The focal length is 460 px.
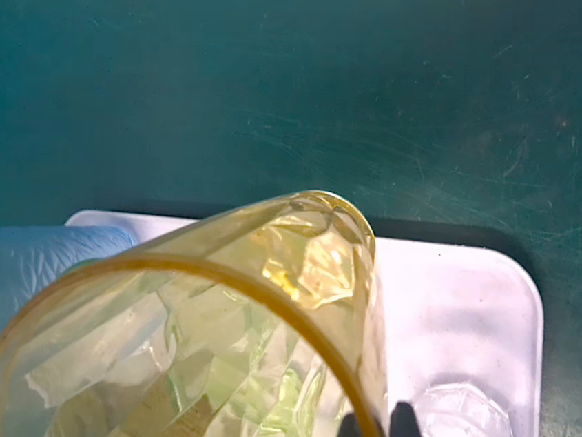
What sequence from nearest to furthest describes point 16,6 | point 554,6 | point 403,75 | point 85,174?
point 554,6 < point 403,75 < point 85,174 < point 16,6

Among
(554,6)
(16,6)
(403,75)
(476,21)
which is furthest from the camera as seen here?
(16,6)

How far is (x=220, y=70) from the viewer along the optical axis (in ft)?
1.184

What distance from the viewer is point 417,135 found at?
0.289 meters

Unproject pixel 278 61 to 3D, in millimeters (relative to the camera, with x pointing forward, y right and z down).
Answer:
(336, -7, -108)

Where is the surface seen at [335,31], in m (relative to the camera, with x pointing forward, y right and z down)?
(0.314, 0.033, -0.123)

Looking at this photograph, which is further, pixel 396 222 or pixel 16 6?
pixel 16 6

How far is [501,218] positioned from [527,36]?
10.4 cm

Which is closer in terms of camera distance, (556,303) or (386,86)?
(556,303)

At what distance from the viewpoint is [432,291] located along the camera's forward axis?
28.7 centimetres

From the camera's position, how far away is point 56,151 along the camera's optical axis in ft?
1.474

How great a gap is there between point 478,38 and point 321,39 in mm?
109

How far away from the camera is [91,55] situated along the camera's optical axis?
1.396 ft

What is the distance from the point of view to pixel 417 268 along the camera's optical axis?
0.956ft

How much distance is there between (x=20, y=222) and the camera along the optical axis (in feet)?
1.554

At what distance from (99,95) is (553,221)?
372 mm

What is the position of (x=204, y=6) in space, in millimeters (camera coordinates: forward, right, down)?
(366, -65, -157)

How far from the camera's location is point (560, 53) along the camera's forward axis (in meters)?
0.244

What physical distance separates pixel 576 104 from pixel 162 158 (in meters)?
0.304

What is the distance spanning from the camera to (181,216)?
0.383m

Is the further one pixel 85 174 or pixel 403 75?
pixel 85 174

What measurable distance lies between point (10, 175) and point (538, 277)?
1.527 ft

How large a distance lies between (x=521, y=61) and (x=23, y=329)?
26.6cm
